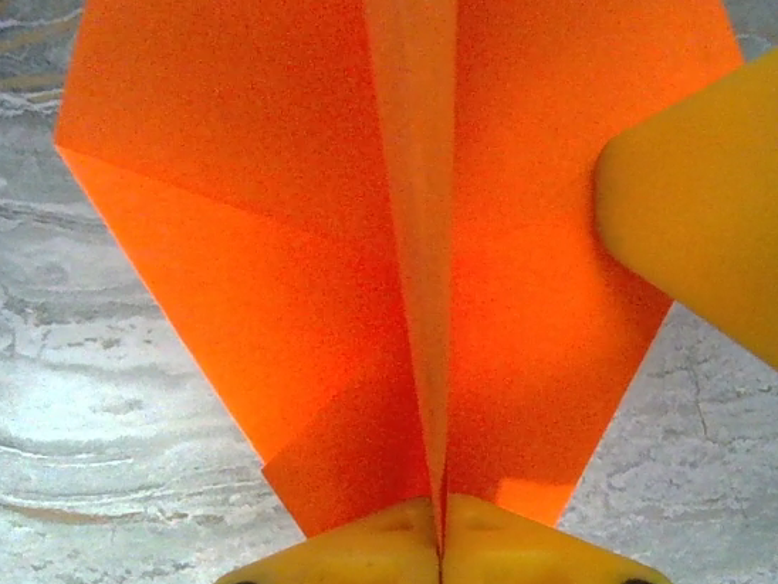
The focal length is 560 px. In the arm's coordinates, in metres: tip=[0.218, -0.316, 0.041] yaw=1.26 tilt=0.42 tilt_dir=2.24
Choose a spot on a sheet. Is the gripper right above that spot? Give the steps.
Sheet: at (324, 230)
Going straight down, the gripper lands at: (424, 500)
Gap right in the image ≈ -0.018 m
Gap up in the image ≈ 0.049 m
Image right, in the arm's axes = (cos(yaw), sin(yaw)) = (cos(1.26), sin(1.26)) = (0.306, 0.952)
Image up, in the arm's axes = (-sin(yaw), cos(yaw)) = (-0.952, 0.306)
Move = gap right × image right + gap up × image up = -0.018 × (0.306, 0.952) + 0.049 × (-0.952, 0.306) = (-0.052, -0.002) m
Goal = tip + move = (0.218, -0.316) + (-0.052, -0.002) = (0.166, -0.318) m
Length of the move = √((-0.052)² + (-0.002)²) = 0.052 m
Lined up (within 0.02 m)? 0.052 ≥ 0.02, so no
